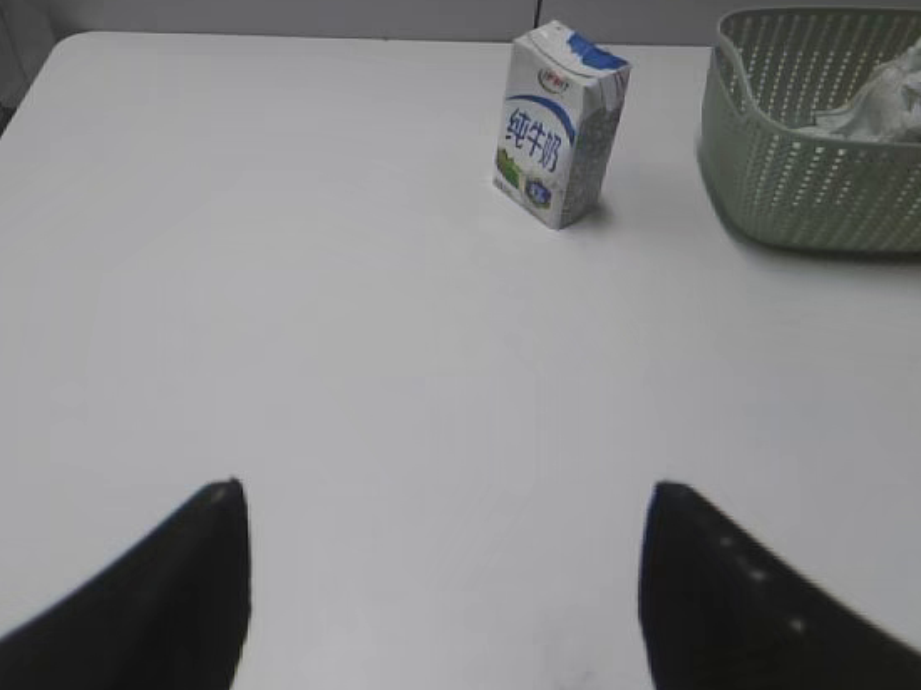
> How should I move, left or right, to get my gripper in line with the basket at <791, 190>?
Right
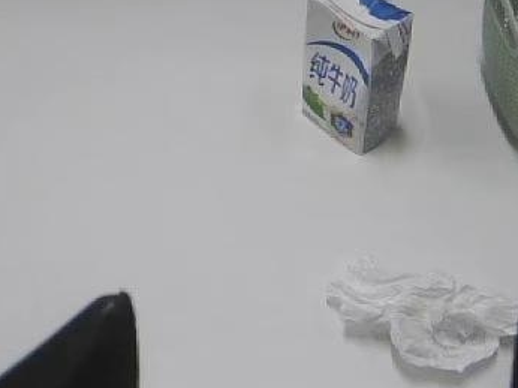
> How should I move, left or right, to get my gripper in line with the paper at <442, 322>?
Right
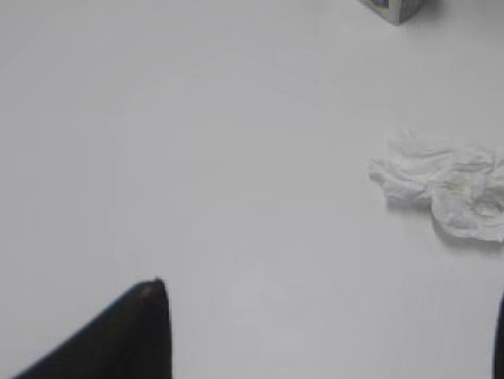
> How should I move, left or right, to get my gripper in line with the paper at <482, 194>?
Right
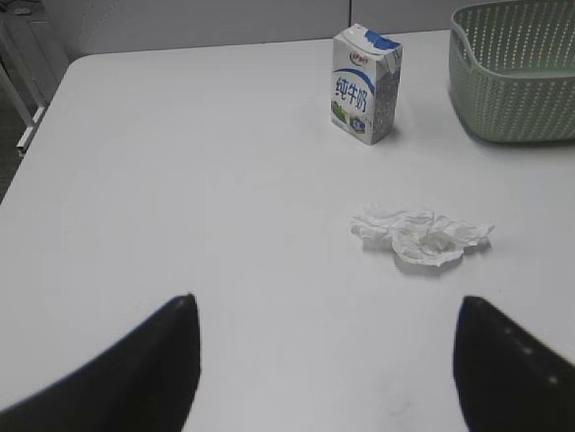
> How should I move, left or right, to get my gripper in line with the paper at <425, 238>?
Right
